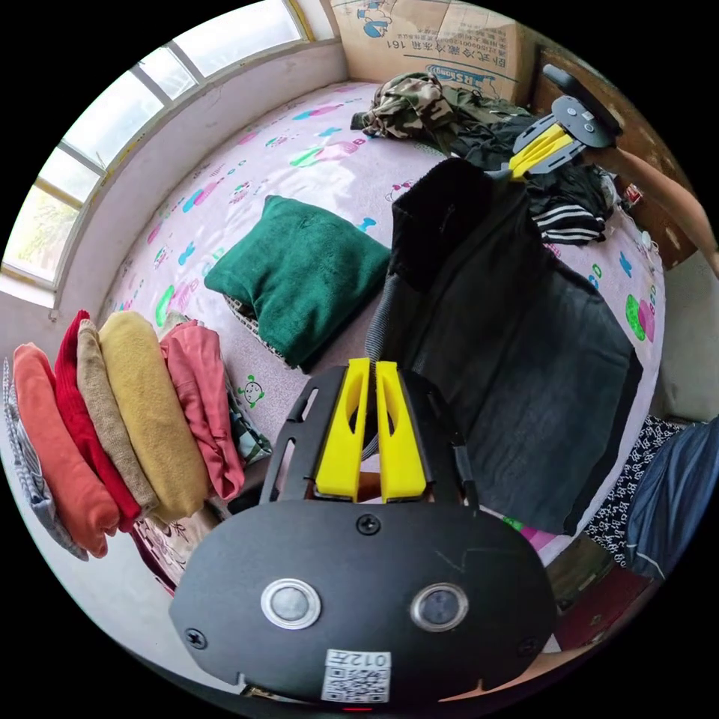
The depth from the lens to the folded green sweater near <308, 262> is 33.1 centimeters.
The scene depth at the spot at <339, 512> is 5.0 centimeters.
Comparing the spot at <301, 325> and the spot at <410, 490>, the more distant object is the spot at <301, 325>.
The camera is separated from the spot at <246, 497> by 35.6 centimeters.
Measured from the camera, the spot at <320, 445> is 7.4 centimeters away.
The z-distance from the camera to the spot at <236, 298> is 34.8 centimeters.
